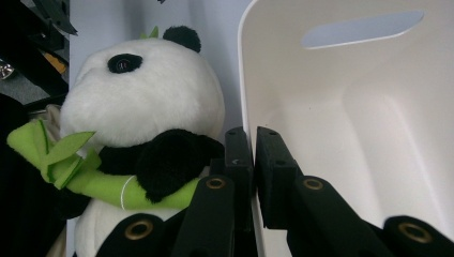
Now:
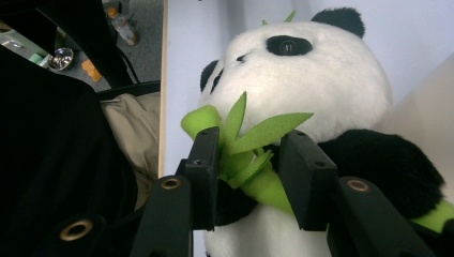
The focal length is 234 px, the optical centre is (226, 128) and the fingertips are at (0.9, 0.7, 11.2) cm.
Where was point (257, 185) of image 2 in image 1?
[78, 184]
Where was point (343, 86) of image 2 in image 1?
[155, 96]
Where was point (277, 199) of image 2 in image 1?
[97, 192]
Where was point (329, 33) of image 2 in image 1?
[159, 51]
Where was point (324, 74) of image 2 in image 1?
[141, 87]
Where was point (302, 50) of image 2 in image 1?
[131, 67]
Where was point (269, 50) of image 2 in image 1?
[108, 68]
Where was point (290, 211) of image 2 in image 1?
[107, 199]
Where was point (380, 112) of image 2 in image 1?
[194, 113]
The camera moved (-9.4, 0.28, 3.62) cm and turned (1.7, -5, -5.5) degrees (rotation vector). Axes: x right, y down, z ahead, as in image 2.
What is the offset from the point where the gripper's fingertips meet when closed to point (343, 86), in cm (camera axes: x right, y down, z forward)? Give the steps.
In image 1: (155, 96)
Lens distortion: small
Without the rotation = (155, 96) rotated by (-1.7, 5, 5.5) degrees = (180, 98)
Disparity in x = 180 - 343 = -163 px
Pixels from centre = 180 - 226 = -46 px
Depth = (focal length · move right - pixels from centre · move ahead) / disparity = (234 · (-9.4) - (-46) · 3.62) / (-163) = (-2199.6 - (-166.52)) / (-163) = -2033.08 / (-163) = 12.5 cm
Right of the camera = (x - centre x) · depth / focal length = (343 - 226) · 12.5 / 234 = 6.2 cm
Down from the camera = (y - centre y) · depth / focal length = (86 - 128) · 12.5 / 234 = -2.2 cm
From the fingertips = (right, down, depth) - fingertips = (6.2, -2.2, 12.5) - (0.9, 0.7, 11.2) = (5.3, -2.9, 1.3) cm
Between the fingers? no
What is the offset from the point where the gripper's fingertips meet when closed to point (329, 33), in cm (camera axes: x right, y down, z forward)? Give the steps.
In image 1: (159, 51)
Lens distortion: small
Without the rotation = (159, 51) rotated by (-1.7, 5, 5.5) degrees = (188, 55)
Disparity in x = 188 - 329 = -141 px
Pixels from centre = 188 - 226 = -38 px
Depth = (focal length · move right - pixels from centre · move ahead) / disparity = (234 · (-9.4) - (-38) · 3.62) / (-141) = (-2199.6 - (-137.56)) / (-141) = -2062.04 / (-141) = 14.6 cm
Right of the camera = (x - centre x) · depth / focal length = (329 - 226) · 14.6 / 234 = 6.4 cm
Down from the camera = (y - centre y) · depth / focal length = (33 - 128) · 14.6 / 234 = -5.9 cm
From the fingertips = (right, down, depth) - fingertips = (6.4, -5.9, 14.6) - (0.9, 0.7, 11.2) = (5.5, -6.6, 3.4) cm
Between the fingers? no
